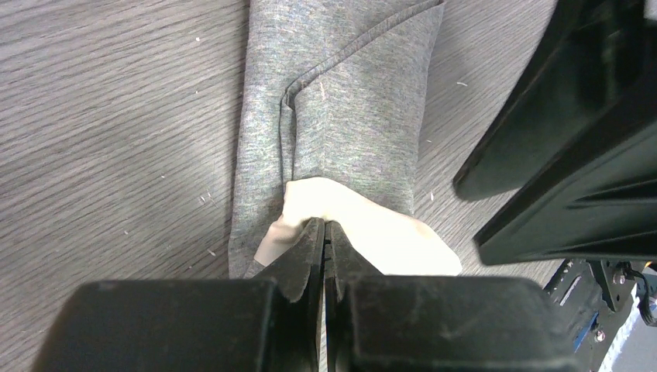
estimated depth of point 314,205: 143 mm
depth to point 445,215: 204 mm
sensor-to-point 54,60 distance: 109 mm
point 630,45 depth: 118 mm
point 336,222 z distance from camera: 143 mm
